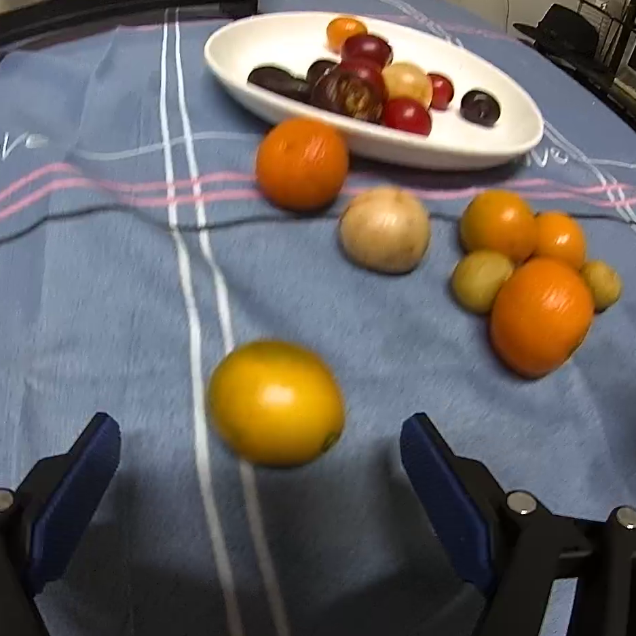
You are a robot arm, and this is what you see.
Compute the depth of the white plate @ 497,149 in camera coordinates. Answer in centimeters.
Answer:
That's 18.9 centimeters.
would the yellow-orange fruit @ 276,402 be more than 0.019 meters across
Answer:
yes
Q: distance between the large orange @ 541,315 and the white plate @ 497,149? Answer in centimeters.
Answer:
11.1 centimeters or so.
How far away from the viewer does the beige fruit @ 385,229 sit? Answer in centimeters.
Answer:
Somewhere near 16.4 centimeters.
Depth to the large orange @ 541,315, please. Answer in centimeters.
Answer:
It's 12.7 centimeters away.
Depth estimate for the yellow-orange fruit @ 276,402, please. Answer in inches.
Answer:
Depth: 4.3 inches.
